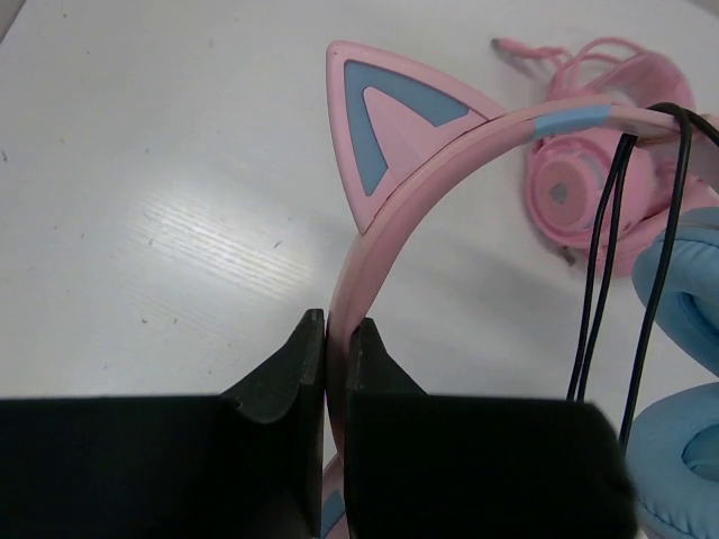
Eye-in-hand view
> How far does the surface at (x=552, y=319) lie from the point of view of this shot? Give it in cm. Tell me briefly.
Roughly 42.7 centimetres.
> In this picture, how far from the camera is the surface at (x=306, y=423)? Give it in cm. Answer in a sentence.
I'd estimate 7.0 centimetres.
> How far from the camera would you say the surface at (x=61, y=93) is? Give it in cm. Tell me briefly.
38.2 centimetres.
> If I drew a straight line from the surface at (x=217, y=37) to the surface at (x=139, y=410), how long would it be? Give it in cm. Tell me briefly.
Roughly 44.7 centimetres in a straight line.
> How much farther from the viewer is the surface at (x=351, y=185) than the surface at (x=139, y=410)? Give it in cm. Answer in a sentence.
It's 8.8 centimetres farther away.
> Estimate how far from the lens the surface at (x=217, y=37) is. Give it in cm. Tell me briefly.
Close to 40.2 centimetres.
